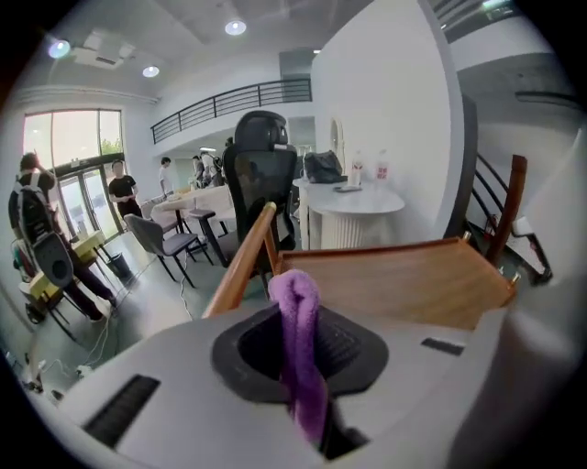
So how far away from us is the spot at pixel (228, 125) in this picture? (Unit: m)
3.012 m
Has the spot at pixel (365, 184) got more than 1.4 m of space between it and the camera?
nope
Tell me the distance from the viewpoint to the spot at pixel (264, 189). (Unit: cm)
66.6 cm
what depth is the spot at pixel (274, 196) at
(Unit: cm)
77.0 cm
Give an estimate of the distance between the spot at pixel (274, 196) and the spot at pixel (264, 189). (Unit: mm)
111 mm
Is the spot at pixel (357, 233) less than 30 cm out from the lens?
nope
